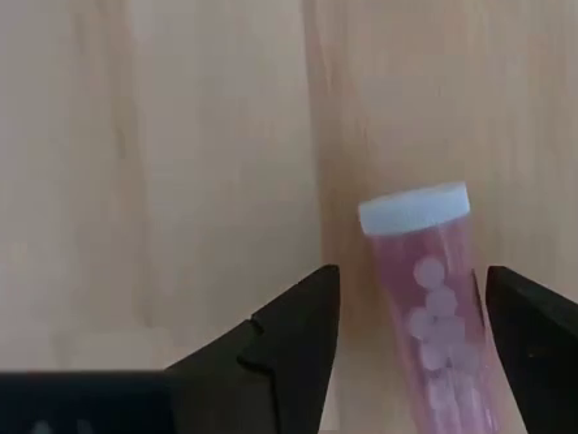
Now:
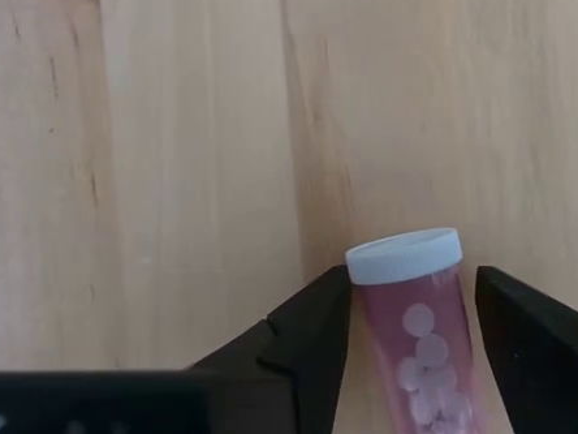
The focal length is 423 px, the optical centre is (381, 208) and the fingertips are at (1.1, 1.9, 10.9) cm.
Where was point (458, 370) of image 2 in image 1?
[468, 323]
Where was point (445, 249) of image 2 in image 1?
[454, 202]
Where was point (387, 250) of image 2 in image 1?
[398, 202]
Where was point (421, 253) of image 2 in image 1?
[430, 205]
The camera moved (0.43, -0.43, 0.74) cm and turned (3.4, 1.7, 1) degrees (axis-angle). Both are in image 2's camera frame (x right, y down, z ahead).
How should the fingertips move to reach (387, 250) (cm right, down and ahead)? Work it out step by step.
Match in image 1: (398, 202)
Lens distortion: too large to triangulate
Depth by eye ≈ 9.7 cm
Right of the camera = (x - centre x) × depth / focal length = (387 - 381) × 9.7 / 423 = 0.1 cm
Down from the camera = (y - centre y) × depth / focal length = (250 - 208) × 9.7 / 423 = 1.0 cm
Offset = (right, down, depth) - fingertips = (0.1, 1.0, 9.7) - (1.1, 1.9, 10.9) = (-1.0, -0.9, -1.2) cm
Would the fingertips close on that exact spot? maybe
